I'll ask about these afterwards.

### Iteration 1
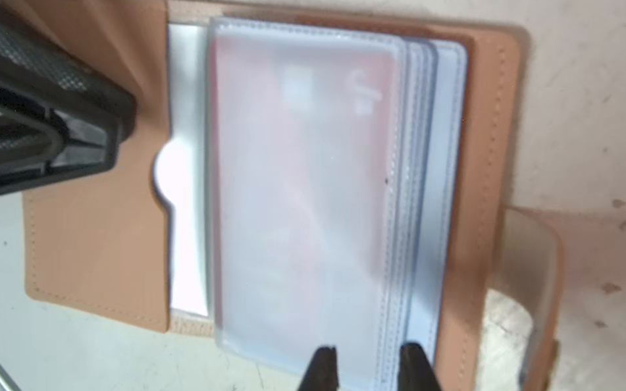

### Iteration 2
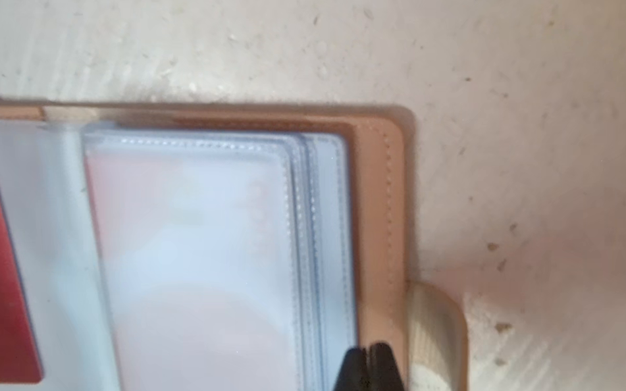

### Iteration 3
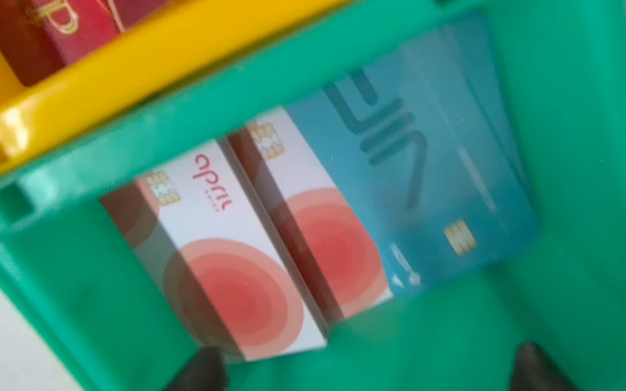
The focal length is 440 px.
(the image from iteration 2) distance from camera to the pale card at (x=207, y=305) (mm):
123
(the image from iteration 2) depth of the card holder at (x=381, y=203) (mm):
106
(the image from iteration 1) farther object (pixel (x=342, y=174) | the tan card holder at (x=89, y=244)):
tan card holder at (x=89, y=244)
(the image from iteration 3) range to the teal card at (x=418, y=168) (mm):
147
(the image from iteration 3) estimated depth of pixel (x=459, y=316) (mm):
157
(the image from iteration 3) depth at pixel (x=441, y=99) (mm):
137
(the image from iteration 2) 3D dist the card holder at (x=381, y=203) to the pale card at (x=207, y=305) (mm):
52
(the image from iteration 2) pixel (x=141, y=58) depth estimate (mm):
116
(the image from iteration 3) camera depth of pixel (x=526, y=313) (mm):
145
